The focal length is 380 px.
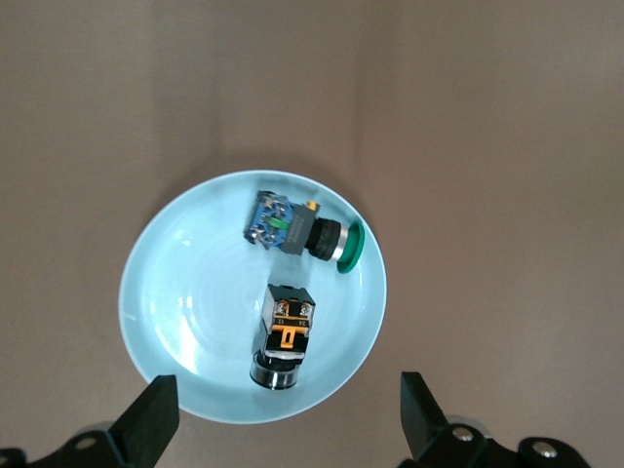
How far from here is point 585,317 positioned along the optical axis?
369 millimetres

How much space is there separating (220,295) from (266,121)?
12.7 centimetres

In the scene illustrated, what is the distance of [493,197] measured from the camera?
316 millimetres

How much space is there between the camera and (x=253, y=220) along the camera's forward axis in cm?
24.1

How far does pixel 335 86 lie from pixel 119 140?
14.9 cm

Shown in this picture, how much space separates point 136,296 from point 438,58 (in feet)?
0.904

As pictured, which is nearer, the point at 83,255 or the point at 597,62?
the point at 83,255

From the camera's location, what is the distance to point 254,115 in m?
0.257

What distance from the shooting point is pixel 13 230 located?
233 millimetres

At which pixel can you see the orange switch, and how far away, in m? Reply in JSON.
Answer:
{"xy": [290, 331], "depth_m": 0.251}

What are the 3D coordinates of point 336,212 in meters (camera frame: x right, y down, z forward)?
(0.016, -0.019, 0.273)

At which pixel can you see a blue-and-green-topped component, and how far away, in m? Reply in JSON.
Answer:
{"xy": [283, 227], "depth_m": 0.245}

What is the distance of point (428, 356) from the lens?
1.083ft

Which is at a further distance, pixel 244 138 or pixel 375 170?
pixel 375 170

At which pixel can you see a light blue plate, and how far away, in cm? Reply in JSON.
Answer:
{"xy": [186, 312], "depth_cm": 26.7}

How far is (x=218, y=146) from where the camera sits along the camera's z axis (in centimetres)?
25.5

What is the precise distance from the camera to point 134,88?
0.773 feet

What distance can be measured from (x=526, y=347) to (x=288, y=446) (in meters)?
0.239

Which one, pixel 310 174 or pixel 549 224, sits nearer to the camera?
pixel 310 174

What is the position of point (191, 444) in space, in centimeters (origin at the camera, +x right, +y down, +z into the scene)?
(-9.6, 16.0, 29.1)
